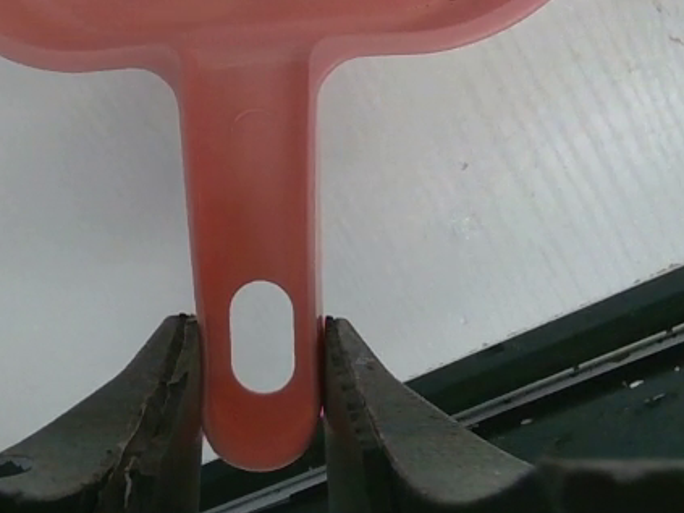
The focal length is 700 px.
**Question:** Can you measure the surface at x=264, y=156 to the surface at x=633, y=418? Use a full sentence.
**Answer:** The straight-line distance between the surface at x=264, y=156 and the surface at x=633, y=418 is 19.9 centimetres.

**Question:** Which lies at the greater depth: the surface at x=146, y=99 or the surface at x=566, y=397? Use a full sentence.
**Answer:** Of the surface at x=146, y=99 and the surface at x=566, y=397, the one farther from the camera is the surface at x=566, y=397.

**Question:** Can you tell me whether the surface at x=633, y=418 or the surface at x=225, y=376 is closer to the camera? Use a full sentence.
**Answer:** Measured from the camera, the closer of the surface at x=633, y=418 and the surface at x=225, y=376 is the surface at x=225, y=376.

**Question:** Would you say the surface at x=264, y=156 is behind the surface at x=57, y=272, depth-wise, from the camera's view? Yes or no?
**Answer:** no

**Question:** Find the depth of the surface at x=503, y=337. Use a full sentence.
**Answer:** Along the camera's viewing axis, the surface at x=503, y=337 is 24.8 centimetres out.

